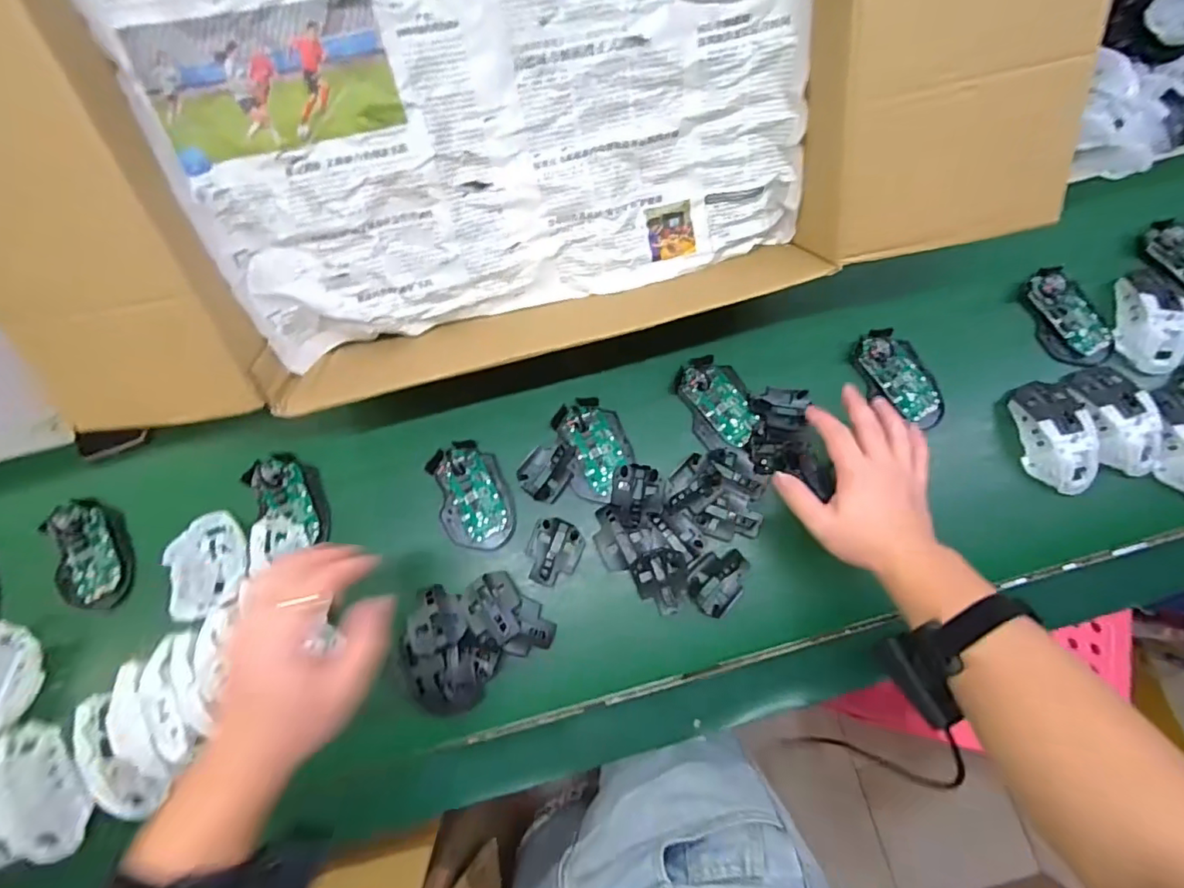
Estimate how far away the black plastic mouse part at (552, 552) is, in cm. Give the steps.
Edge pixels: (552, 517), (552, 586)
Real size ≈ 7.1 cm
Size in pixels = 586 - 517 = 69 px
Focal length ≈ 550 px
Depth = focal length × real size / size in pixels = 550 × 7.1 / 69 = 56.6 cm
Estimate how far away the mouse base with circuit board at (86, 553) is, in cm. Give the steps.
Edge pixels: (86, 497), (86, 609)
Real size ≈ 11.4 cm
Size in pixels = 609 - 497 = 112 px
Depth = focal length × real size / size in pixels = 550 × 11.4 / 112 = 56.0 cm
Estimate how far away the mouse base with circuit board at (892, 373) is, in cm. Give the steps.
Edge pixels: (865, 333), (932, 428)
Real size ≈ 12.3 cm
Size in pixels = √((932 - 865)² + (428 - 333)²) = 116 px
Depth = focal length × real size / size in pixels = 550 × 12.3 / 116 = 58.3 cm
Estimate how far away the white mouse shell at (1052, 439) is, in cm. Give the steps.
Edge pixels: (1055, 383), (1055, 491)
Real size ≈ 11.1 cm
Size in pixels = 491 - 383 = 108 px
Depth = focal length × real size / size in pixels = 550 × 11.1 / 108 = 56.5 cm
